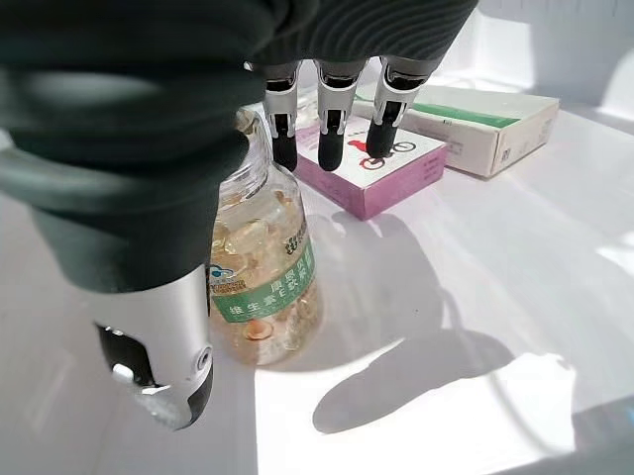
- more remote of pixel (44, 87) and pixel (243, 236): pixel (243, 236)
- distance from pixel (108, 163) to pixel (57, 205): 10 mm
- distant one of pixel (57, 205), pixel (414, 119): pixel (414, 119)
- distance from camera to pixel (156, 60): 41 mm
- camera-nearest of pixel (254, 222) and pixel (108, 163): pixel (108, 163)
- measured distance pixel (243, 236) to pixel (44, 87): 70 mm
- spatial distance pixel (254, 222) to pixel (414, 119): 188 mm
